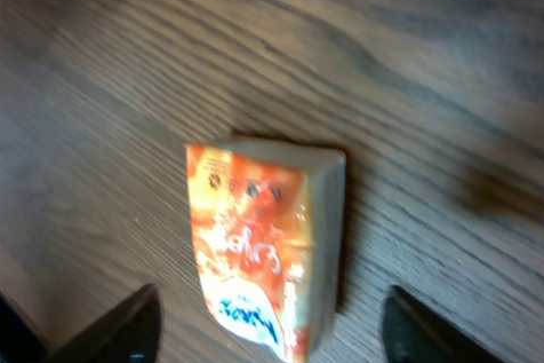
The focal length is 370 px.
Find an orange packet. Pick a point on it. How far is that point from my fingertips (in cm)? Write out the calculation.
Where the fingertips would meet: at (269, 305), depth ~ 9.5 cm
Orange packet: at (266, 183), depth ~ 11.5 cm
Forward = object depth - fingertip depth = 11.5 - 9.5 = 2.0 cm
Right of the fingertips ~ -0.1 cm
Down from the fingertips ~ -3.0 cm
Straight-line distance = sqrt(forward**2 + right**2 + down**2) = sqrt(2.0**2 + (-0.1)**2 + (-3.0)**2) = 3.6 cm
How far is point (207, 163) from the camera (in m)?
0.126
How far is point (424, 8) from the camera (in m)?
0.102
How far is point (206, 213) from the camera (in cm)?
13.2
